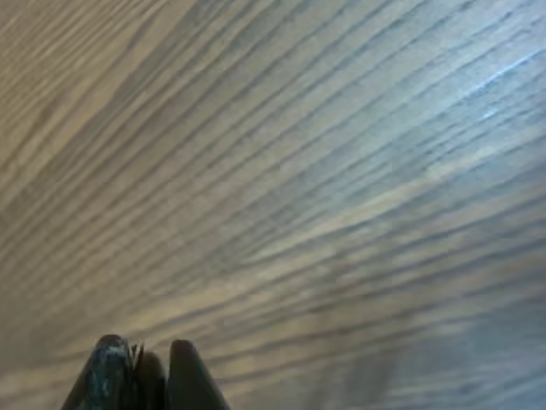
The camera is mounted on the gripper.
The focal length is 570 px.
In this picture, how far from the camera is the point at [275, 260]? No need to be exact. Write numbers in words.

twenty-four centimetres

So how far away from us is the point at [216, 272] in this picture? No need to be exact. Write numbers in words.

twenty-five centimetres

Tell me the distance between the camera and the point at [375, 288]. No need to be exact. Write numbers in words.

twenty-three centimetres

